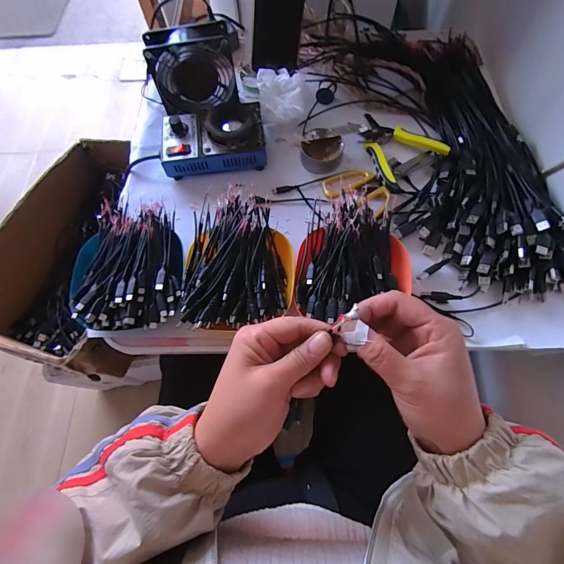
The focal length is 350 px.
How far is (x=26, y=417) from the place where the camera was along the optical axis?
895 millimetres

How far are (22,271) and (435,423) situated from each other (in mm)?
804

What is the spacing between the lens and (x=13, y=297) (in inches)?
27.65

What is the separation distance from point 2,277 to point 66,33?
4.413ft

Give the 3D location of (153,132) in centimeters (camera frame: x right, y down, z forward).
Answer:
(-21.0, -24.4, 56.1)

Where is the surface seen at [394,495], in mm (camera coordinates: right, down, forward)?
(113, 213, 344)

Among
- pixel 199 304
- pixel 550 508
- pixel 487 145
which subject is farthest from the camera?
pixel 487 145

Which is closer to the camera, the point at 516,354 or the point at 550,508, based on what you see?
the point at 550,508

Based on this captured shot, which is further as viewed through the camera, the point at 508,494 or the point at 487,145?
the point at 487,145

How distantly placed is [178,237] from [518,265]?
0.42m

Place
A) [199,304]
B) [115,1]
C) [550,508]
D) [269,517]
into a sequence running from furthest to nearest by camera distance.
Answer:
[115,1] > [199,304] > [269,517] > [550,508]

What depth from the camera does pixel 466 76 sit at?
0.55 meters

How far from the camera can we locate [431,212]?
46.2 cm

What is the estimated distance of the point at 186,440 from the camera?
0.813 feet

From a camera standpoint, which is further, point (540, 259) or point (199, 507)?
point (540, 259)

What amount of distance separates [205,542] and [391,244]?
35.1 centimetres

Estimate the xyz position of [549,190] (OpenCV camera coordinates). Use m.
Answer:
(0.358, -0.122, 0.461)

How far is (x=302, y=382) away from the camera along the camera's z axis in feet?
0.88

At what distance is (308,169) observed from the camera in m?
0.52

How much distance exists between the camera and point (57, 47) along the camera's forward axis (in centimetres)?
144.2

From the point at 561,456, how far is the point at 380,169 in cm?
37.9

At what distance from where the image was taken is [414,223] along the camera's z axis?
0.46 metres

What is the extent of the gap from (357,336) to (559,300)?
1.098ft
